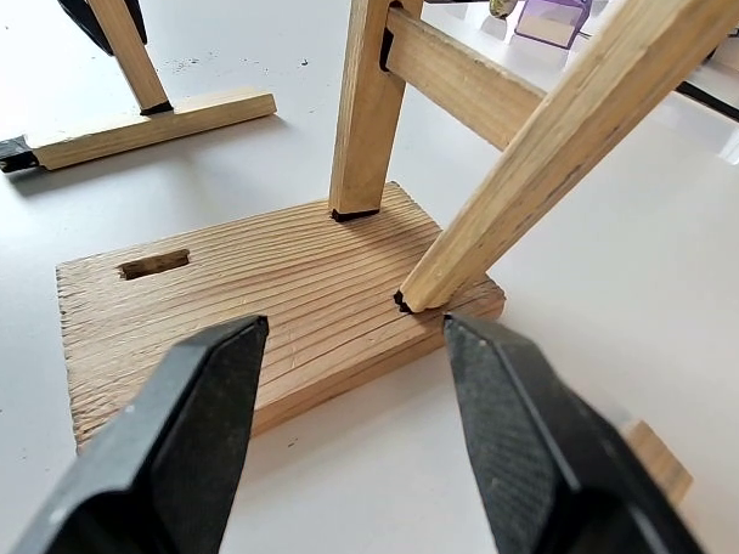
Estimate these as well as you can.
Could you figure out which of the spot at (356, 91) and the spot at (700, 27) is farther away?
the spot at (356, 91)
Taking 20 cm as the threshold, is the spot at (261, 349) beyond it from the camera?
nope
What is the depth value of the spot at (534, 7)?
63.0 cm
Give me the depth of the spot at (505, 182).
13.5 cm
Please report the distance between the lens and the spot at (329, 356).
16.9 cm
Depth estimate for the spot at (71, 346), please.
15.8 cm
